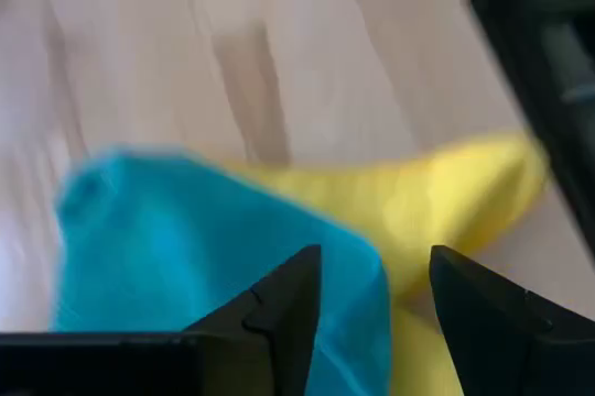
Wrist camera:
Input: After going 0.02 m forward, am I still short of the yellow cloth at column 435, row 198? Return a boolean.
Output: True
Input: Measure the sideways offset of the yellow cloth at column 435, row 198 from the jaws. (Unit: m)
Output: Probably 0.023 m right.
